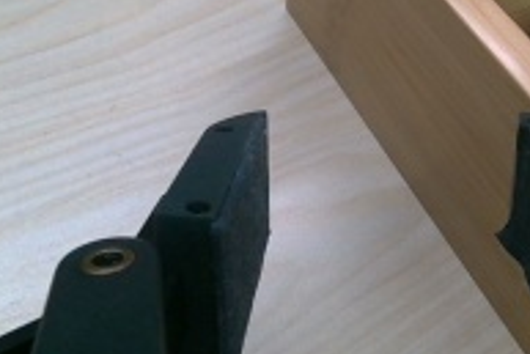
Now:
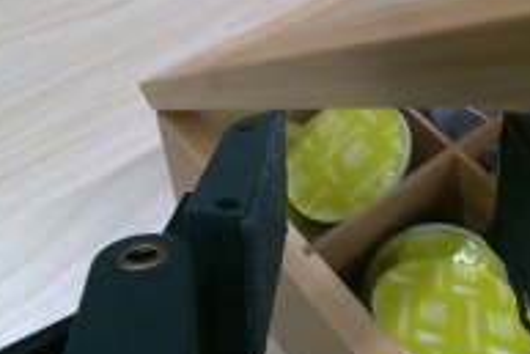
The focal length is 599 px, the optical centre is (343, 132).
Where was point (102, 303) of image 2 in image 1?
on the gripper
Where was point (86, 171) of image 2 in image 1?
out of view
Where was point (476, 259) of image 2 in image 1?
out of view
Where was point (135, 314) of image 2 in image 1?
on the gripper
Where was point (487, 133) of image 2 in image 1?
out of view
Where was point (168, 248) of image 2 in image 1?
on the gripper
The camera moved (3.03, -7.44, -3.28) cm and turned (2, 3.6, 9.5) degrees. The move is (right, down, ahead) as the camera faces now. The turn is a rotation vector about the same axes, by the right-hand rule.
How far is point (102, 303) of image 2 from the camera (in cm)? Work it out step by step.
Same point in image 1: it moves with the camera, so can't triangulate
Depth by eye ≈ 6.2 cm
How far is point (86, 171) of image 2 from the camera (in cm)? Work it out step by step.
Same point in image 1: out of view, so can't triangulate
Depth by eye ≈ 28.9 cm
